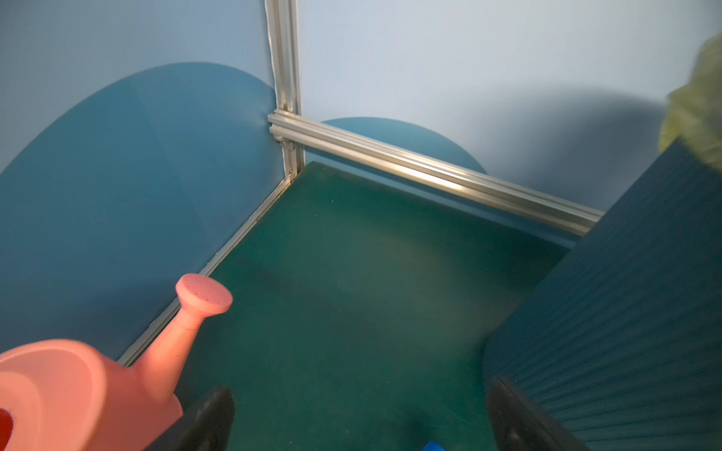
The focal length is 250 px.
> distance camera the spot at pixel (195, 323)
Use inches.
7.7
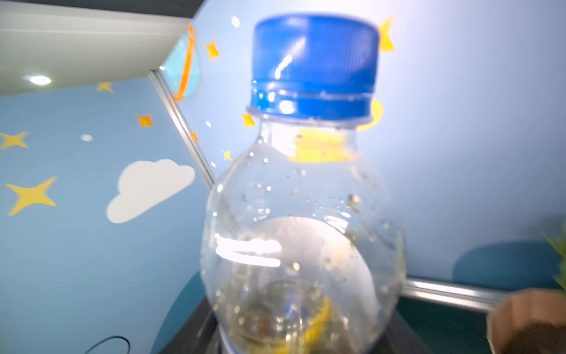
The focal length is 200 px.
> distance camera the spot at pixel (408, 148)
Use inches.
16.7
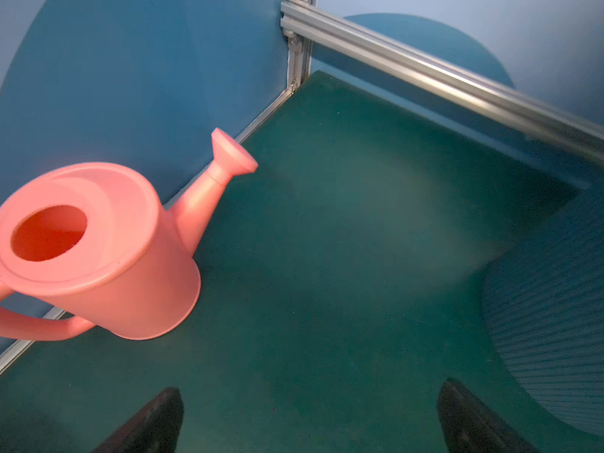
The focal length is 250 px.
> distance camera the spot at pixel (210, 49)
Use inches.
13.0
